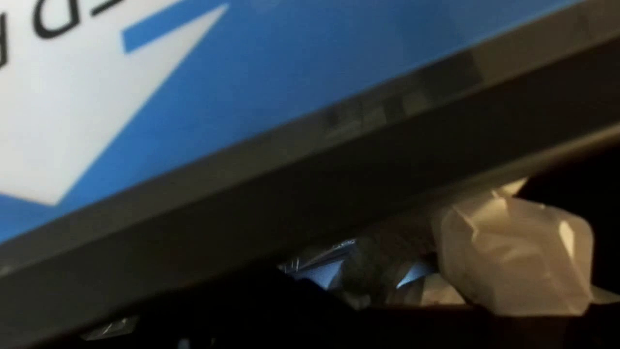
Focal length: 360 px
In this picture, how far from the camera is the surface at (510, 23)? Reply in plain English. In this image, the depth of the surface at (510, 23) is roughly 65 mm.
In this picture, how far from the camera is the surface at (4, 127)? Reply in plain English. In this image, the depth of the surface at (4, 127) is roughly 91 mm.
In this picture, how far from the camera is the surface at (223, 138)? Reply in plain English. In this image, the depth of the surface at (223, 138) is roughly 74 mm.
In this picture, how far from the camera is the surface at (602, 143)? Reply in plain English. In this image, the depth of the surface at (602, 143) is roughly 60 mm.
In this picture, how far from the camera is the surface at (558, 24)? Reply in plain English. In this image, the depth of the surface at (558, 24) is roughly 63 mm.
